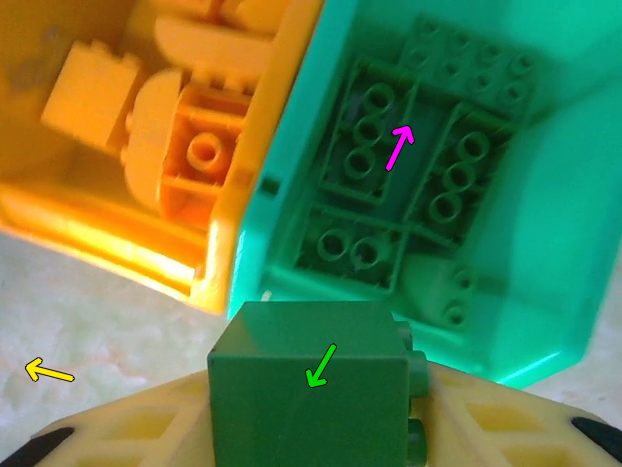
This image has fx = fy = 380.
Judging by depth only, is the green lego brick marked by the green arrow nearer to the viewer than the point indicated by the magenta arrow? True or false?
True.
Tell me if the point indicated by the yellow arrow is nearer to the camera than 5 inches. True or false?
False.
